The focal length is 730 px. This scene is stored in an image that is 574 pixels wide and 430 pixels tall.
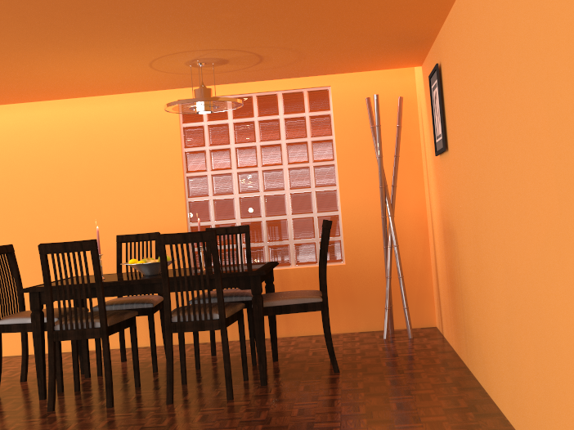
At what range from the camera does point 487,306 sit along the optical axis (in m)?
2.99

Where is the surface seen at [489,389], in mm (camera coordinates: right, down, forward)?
(867, 747, 3121)

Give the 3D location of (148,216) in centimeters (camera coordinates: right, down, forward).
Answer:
(-98, 1, 513)

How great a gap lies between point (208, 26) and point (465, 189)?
4.52ft

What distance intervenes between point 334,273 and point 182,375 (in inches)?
60.6

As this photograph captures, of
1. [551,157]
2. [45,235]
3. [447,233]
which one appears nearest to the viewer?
[551,157]

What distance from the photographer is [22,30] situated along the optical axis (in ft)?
10.1

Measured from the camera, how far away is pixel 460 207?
3469 millimetres

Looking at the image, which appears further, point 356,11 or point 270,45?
point 270,45

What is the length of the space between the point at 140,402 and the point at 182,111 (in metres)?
1.59

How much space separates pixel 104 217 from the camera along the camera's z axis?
516 cm

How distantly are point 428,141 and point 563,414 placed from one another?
9.06ft

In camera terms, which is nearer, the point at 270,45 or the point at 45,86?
the point at 270,45

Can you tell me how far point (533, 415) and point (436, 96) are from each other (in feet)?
6.54

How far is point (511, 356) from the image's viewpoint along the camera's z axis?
2.61 metres

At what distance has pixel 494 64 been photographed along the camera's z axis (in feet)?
8.08

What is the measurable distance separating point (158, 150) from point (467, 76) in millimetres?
2707

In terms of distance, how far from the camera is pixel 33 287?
3767mm

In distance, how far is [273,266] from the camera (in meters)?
4.03

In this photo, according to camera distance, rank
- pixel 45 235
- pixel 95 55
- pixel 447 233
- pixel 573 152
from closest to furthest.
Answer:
pixel 573 152
pixel 95 55
pixel 447 233
pixel 45 235

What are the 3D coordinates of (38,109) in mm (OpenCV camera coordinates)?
(-1782, -759, 5198)

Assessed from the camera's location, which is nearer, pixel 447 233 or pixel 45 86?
pixel 447 233

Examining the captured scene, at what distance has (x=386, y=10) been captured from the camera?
10.4ft
